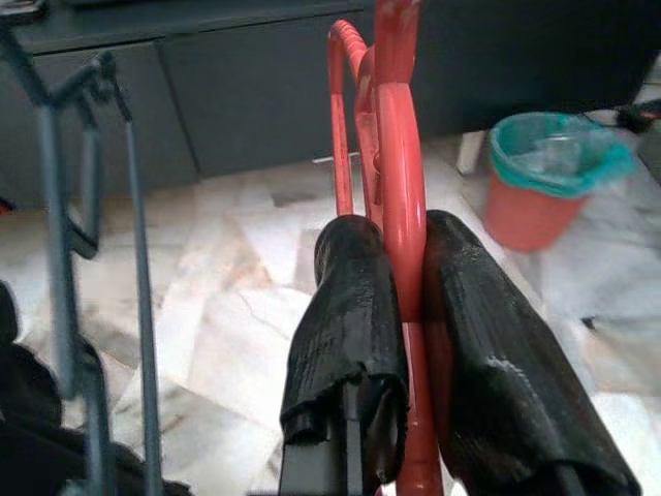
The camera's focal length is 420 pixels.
Operator: The spot at pixel (442,266) — depth? In millimetres, please. Tell me briefly.
Robot: Close to 72 mm.
Operator: Find how much deeper the spot at pixel (283,310) is than the spot at pixel (431,462) in this image. In millimetres, please. Tell me briefly.
Robot: Roughly 874 mm.
Operator: How far away does the spot at pixel (171,395) sit from the point where this was shot? In millimetres, please. Answer in a sentence.
Robot: It's roughly 824 mm from the lens.
Operator: Tell me how far it is between the spot at pixel (171,395) and the spot at pixel (247,454). In millimetres, please. Answer in a sentence.
Robot: It's about 198 mm.
Operator: Which sits closer to the camera, the spot at pixel (575,202) or the spot at pixel (625,205), in this frame? Answer in a sentence.
Robot: The closer one is the spot at pixel (575,202).
Operator: How far is it from the spot at pixel (625,205) over to the spot at pixel (575,202)? In millimetres, please. Answer in a sentence.
Robot: I'd say 382 mm.
Operator: What's the camera's distance to the spot at pixel (247,454)? In millimetres, please. Tell me briefly.
Robot: Close to 748 mm.
